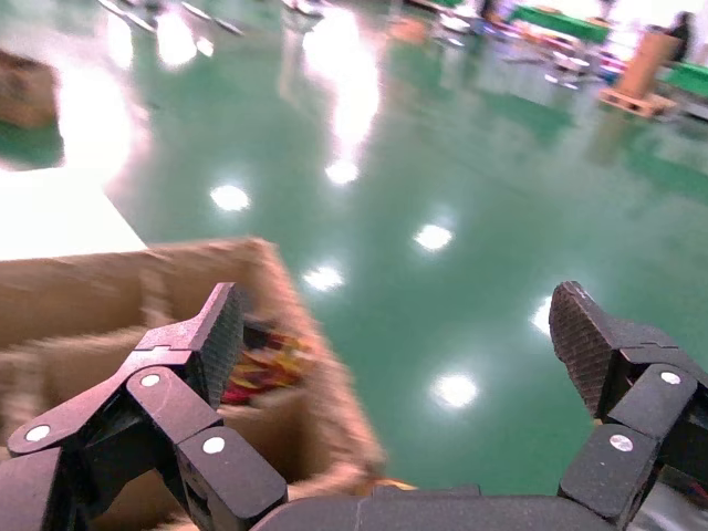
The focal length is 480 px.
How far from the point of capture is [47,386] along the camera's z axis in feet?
1.060

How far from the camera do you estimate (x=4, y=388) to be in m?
0.311

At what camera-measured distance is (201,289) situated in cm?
41.9

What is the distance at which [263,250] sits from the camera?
412 millimetres

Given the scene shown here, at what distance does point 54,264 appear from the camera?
36.8cm

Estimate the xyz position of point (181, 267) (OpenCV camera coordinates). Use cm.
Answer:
(-14.3, 0.1, 40.5)

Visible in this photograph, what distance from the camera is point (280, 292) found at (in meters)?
0.382

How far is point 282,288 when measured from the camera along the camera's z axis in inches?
15.00

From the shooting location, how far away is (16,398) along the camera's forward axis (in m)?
0.307

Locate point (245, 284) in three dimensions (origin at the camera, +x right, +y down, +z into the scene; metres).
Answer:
(-0.097, 0.017, 0.431)

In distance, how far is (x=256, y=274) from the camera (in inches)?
16.55
